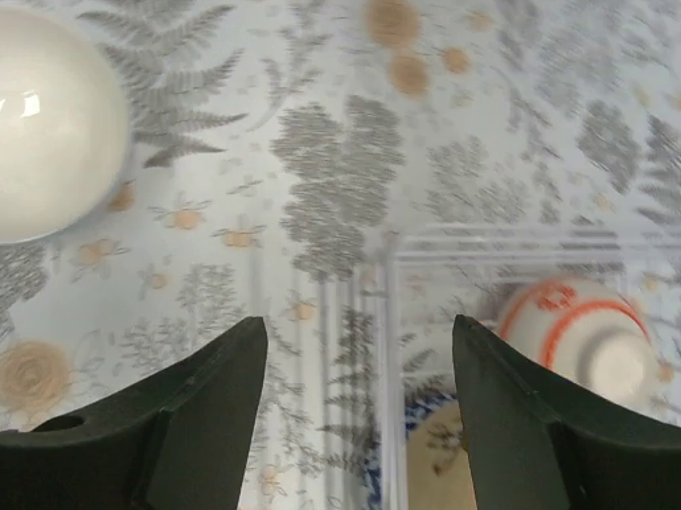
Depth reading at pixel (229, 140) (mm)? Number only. 338
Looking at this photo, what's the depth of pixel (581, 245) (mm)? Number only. 392
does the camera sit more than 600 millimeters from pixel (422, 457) no
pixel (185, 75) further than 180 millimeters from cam yes
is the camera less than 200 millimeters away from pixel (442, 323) no
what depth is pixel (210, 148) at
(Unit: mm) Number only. 336
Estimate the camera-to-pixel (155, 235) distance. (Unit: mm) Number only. 325
